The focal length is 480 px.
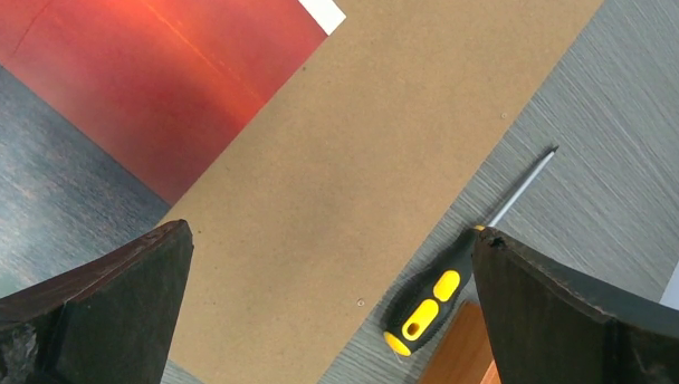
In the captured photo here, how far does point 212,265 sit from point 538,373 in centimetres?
19.6

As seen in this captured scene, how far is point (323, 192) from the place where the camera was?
288 mm

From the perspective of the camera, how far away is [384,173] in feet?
1.004

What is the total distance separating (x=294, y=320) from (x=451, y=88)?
0.595ft

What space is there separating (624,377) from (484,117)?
11.15 inches

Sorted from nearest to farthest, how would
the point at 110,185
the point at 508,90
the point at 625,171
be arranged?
the point at 110,185, the point at 508,90, the point at 625,171

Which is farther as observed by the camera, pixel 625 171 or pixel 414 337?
pixel 625 171

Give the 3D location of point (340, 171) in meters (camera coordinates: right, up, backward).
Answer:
(0.000, 0.013, -0.292)

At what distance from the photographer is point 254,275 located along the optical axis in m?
0.274

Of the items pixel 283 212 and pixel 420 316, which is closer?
pixel 283 212

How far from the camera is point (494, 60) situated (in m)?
0.337

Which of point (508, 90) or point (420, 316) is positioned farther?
point (508, 90)

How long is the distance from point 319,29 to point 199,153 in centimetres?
10.0

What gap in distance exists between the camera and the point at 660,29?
16.62 inches

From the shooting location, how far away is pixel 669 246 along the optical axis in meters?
0.460

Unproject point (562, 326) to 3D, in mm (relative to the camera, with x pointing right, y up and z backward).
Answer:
(42, -25, -91)

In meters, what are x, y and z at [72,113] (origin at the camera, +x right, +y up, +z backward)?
(-0.127, 0.037, -0.226)

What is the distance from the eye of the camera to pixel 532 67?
1.160 ft

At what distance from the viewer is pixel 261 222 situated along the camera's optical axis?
0.274 meters

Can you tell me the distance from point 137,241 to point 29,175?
5.23 inches

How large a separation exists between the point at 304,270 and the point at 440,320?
94 mm

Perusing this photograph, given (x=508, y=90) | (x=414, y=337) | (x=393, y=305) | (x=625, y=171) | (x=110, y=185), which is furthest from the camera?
(x=625, y=171)

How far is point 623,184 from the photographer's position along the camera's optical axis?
0.419 m
